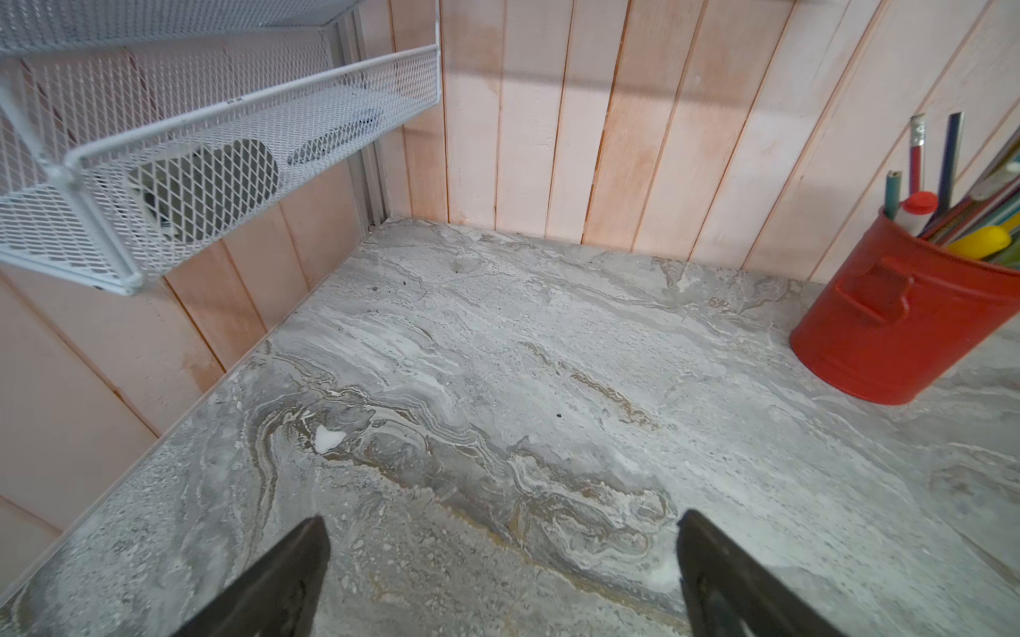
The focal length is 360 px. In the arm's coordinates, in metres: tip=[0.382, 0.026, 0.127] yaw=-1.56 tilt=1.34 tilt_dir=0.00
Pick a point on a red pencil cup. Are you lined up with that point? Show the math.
Red pencil cup: pixel (911, 303)
Where the gripper would land if it went straight down: below the picture
Gap right in the picture ≈ 0.273 m
Gap up in the picture ≈ 0.148 m
Picture right, in the arm's axes = (cos(yaw), sin(yaw)) = (cos(-1.56), sin(-1.56)) = (0.011, -1.000)
Picture up, in the arm's axes = (-sin(yaw), cos(yaw)) = (1.000, 0.011)
Move = gap right × picture right + gap up × picture up = 0.273 × (0.011, -1.000) + 0.148 × (1.000, 0.011) = (0.151, -0.271) m
New position = tip + move = (0.382, 0.026) + (0.151, -0.271) = (0.533, -0.245) m
Distance to move = √(0.151² + (-0.271)²) = 0.310 m
Lined up (within 0.02 m)? 0.310 ≥ 0.02, so no
